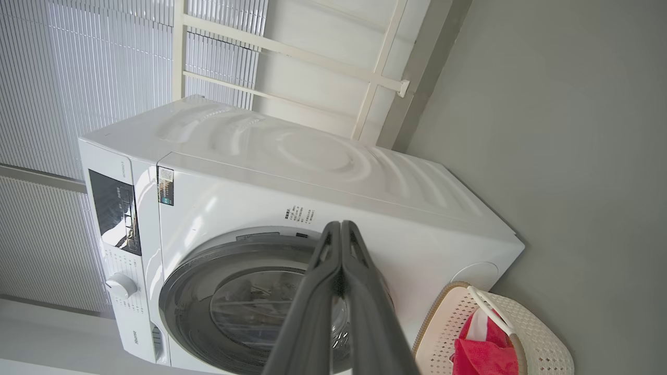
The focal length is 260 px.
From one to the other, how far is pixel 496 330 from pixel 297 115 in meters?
1.234

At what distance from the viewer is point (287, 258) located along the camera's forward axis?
44.8 cm

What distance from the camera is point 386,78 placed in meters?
1.158

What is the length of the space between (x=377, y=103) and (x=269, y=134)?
86.2 cm

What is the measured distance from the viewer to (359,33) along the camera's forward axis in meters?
1.183

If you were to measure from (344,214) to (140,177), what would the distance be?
32.3 cm

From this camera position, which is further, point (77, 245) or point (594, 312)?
point (77, 245)

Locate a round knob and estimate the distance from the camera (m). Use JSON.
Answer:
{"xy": [120, 286], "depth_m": 0.486}

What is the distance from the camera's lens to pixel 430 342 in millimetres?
574

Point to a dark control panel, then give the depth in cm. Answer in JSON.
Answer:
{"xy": [111, 208], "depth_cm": 41.9}

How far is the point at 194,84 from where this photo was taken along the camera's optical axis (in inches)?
48.80

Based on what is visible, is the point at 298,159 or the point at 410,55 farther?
the point at 410,55

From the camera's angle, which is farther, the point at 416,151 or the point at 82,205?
the point at 82,205

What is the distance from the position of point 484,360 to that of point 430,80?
1.018 meters

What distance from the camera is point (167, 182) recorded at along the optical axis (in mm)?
393

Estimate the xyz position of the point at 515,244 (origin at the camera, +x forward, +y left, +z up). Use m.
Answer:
(0.491, -0.358, -0.071)

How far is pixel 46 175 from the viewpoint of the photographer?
1440 mm

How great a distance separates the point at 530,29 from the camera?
0.625 metres

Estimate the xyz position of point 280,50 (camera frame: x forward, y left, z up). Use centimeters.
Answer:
(106.9, 21.4, 66.1)
